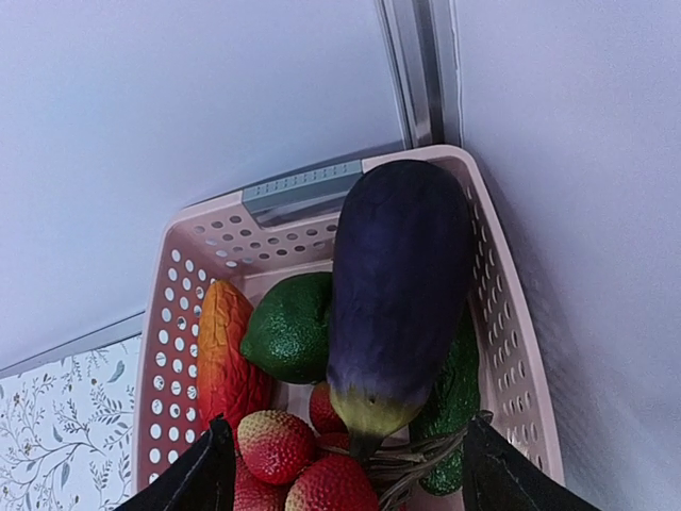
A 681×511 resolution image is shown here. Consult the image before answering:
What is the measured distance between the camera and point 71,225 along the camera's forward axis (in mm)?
216

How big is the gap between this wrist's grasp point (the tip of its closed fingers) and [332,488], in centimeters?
4.7

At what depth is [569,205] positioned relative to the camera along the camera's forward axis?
0.12 metres

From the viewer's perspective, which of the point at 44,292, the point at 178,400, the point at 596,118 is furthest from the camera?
the point at 44,292

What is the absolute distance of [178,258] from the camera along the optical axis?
9.25 inches

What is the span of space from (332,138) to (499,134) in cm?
10.7

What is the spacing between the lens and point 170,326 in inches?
8.42

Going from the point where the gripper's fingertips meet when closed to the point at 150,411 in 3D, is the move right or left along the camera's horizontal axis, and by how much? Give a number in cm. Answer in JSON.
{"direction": "left", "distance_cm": 11.2}

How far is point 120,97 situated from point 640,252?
23.8 centimetres

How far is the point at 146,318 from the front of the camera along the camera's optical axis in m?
0.20

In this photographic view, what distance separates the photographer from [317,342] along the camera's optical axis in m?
0.19

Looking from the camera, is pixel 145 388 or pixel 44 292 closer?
pixel 145 388

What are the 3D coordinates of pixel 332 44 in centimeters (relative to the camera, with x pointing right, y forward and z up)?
(-0.5, 17.3, 11.3)

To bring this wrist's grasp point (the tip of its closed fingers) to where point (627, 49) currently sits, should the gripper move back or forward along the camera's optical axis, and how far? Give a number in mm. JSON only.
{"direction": "back", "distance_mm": 35}

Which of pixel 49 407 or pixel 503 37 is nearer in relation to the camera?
pixel 503 37

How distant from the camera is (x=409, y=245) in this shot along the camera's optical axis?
153 millimetres

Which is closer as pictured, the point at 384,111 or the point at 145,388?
the point at 145,388

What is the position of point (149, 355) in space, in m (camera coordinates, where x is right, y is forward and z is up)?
(-0.114, 0.189, -0.060)

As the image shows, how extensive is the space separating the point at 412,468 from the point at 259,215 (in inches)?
6.91

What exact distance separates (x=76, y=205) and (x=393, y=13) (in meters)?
0.23

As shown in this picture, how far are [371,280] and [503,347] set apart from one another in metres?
0.08

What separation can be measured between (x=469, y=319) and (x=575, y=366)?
0.229 feet

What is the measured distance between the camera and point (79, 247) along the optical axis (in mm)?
235

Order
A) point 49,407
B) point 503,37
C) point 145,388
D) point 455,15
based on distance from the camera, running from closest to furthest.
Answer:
point 503,37, point 455,15, point 145,388, point 49,407

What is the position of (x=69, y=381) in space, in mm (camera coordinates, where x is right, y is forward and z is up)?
(-292, 295, -137)

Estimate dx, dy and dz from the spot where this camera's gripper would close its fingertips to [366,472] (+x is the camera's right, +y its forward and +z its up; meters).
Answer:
(0.009, 0.043, -0.042)

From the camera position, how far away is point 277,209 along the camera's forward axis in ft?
0.76
